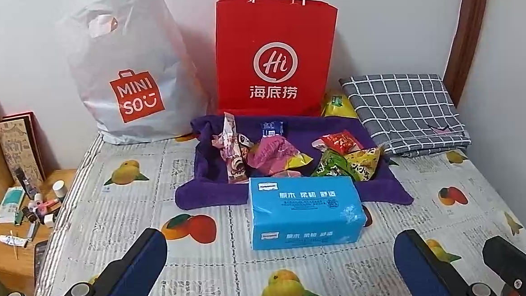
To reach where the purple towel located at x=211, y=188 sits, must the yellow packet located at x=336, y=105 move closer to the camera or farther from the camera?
closer
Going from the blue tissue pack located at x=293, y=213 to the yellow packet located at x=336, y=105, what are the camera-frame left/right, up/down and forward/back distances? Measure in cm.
11.1cm to the right; 18.4cm up; 27.5cm forward
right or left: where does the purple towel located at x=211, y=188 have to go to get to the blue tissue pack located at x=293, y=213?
right
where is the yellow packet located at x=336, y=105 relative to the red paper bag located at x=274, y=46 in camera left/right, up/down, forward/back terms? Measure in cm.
13.9cm to the right; 8.8cm down; 13.3cm forward
